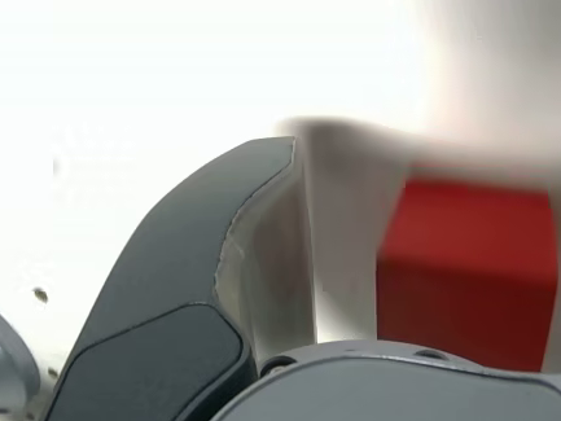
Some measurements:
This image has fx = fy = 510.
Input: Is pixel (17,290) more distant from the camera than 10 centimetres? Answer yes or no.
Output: Yes
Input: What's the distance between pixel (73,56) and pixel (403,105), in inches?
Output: 4.5
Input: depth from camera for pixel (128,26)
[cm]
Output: 15.9
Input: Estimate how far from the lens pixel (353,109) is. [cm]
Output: 14.5
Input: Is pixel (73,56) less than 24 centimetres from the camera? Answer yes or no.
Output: Yes
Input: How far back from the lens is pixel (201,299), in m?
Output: 0.076
